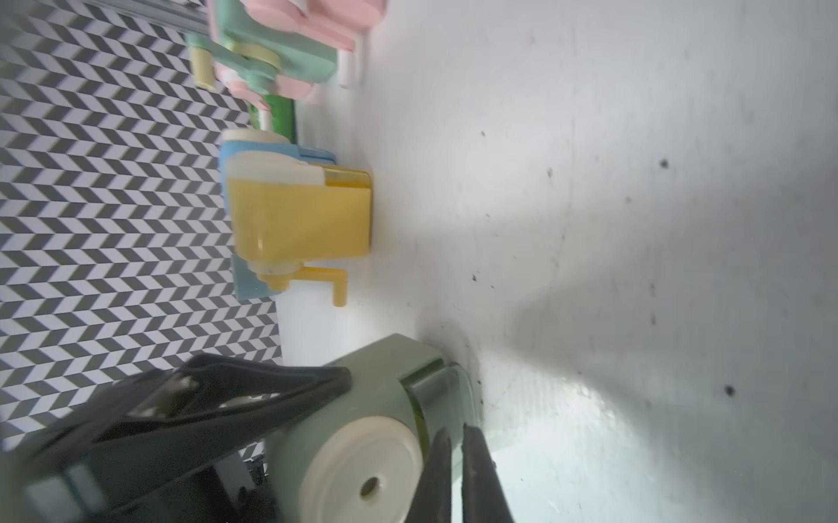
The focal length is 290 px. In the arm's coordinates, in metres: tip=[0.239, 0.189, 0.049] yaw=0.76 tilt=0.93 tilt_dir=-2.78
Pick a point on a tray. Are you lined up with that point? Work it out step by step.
Tray: at (446, 389)
Spot straight below the gripper: (520, 393)
Error right in the image ≈ -0.030 m
Error up in the image ≈ -0.007 m
Image right, in the arm's axes = (cos(yaw), sin(yaw)) = (cos(0.76), sin(0.76)) = (0.725, 0.689)
Image up, in the arm's axes = (-sin(yaw), cos(yaw)) = (-0.689, 0.725)
Move = error right × image right + error up × image up = -0.030 × (0.725, 0.689) + (-0.007) × (-0.689, 0.725) = (-0.017, -0.026) m
Target = tip + move = (0.239, 0.189) + (-0.017, -0.026) = (0.222, 0.163) m
Distance to move = √((-0.017)² + (-0.026)²) = 0.031 m
Lined up (within 0.02 m)? 0.031 ≥ 0.02, so no
